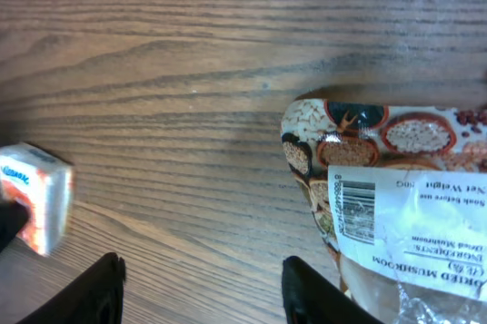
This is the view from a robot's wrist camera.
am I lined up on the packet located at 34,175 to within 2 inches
No

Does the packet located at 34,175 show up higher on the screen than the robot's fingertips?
Yes

